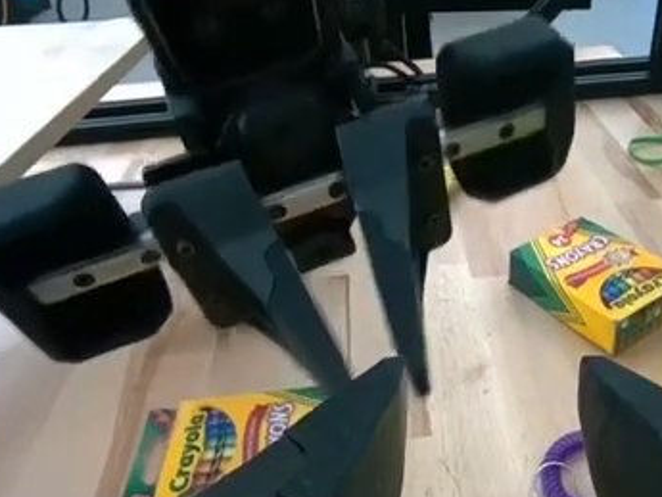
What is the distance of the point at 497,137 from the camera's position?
0.209 metres

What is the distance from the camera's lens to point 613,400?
0.084m

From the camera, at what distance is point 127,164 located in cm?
67.3

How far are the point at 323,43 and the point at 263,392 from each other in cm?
22.5

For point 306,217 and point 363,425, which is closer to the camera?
point 363,425

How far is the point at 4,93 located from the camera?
1.388ft

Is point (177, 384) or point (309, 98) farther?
point (177, 384)

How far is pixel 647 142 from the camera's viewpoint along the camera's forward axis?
57.2 cm

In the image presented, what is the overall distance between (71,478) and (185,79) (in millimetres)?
249

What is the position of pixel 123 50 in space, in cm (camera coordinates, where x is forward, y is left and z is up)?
(48.1, 14.5, 14.1)

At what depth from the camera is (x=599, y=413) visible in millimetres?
89

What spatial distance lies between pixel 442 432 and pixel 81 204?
8.82 inches

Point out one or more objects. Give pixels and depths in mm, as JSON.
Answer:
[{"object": "crayon box", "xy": [213, 448], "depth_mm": 338}]

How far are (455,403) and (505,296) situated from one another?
0.103m

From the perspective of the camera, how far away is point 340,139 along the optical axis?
18.0 cm

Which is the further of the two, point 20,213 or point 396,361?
point 20,213

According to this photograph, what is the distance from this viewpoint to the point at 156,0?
0.559ft

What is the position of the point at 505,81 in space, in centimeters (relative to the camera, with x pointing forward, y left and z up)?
(19.3, -5.5, 5.3)
